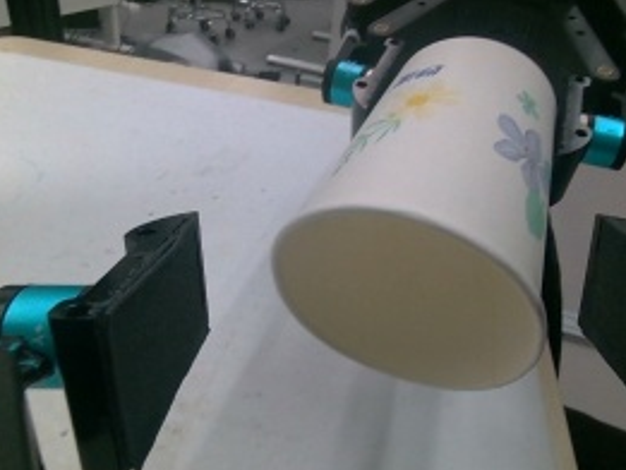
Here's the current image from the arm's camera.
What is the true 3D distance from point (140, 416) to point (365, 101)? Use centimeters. Roughly 12 cm in a straight line.
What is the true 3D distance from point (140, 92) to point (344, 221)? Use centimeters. Roughly 45 cm in a straight line.
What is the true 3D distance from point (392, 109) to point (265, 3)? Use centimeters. Roughly 386 cm in a straight line.
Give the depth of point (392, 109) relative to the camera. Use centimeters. 13 cm, roughly.
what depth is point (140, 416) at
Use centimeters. Approximately 8 cm.
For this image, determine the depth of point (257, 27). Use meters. About 3.44 m.
